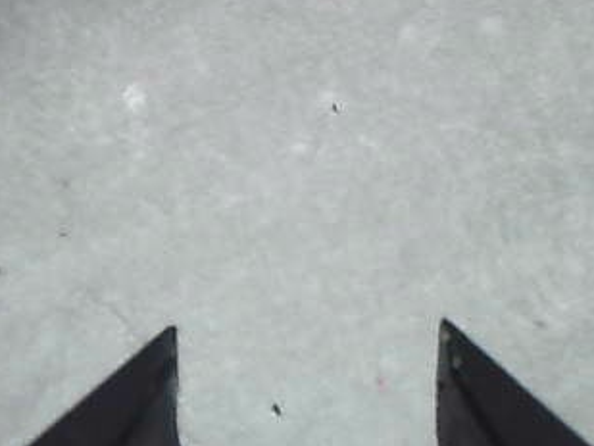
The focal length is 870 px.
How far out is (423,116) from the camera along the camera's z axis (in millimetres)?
352

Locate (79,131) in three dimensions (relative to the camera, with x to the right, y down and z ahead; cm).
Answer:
(-8.6, -3.6, 34.7)

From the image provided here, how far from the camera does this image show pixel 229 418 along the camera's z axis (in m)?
0.365

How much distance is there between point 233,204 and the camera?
1.160 ft

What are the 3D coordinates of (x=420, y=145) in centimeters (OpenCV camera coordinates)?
(5.0, -3.2, 35.4)

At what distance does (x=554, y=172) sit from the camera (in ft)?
1.174

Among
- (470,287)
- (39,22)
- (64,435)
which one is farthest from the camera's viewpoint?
(470,287)

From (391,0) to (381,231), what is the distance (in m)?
0.094

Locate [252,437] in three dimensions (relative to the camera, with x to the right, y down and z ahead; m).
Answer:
(-0.018, 0.087, 0.366)

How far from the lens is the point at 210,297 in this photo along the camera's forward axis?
1.175 ft

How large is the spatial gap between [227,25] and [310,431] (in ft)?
0.554

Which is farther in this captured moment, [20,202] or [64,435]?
[20,202]

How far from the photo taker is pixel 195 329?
1.179 ft

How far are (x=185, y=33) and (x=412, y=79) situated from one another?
0.093m

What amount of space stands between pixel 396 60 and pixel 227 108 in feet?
0.234

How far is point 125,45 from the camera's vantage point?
1.126 feet

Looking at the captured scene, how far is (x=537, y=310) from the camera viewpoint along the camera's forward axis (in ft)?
1.198

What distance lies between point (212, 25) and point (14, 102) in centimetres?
8.4

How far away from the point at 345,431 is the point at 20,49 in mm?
202

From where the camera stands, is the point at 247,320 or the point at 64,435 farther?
the point at 247,320

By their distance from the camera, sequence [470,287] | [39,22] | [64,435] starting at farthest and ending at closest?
[470,287]
[39,22]
[64,435]

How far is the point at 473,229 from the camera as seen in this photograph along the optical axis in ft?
1.180

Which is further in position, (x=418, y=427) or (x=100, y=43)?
(x=418, y=427)
